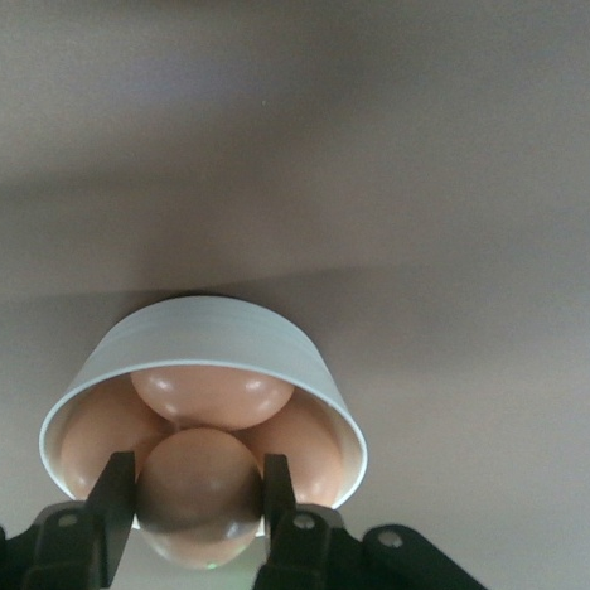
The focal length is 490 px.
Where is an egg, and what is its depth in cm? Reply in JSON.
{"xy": [202, 496], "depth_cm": 14.5}
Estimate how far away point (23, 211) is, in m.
0.162
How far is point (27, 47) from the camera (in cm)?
12.9
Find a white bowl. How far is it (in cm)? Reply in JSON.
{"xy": [207, 333], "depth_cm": 15.5}
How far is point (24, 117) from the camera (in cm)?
14.2
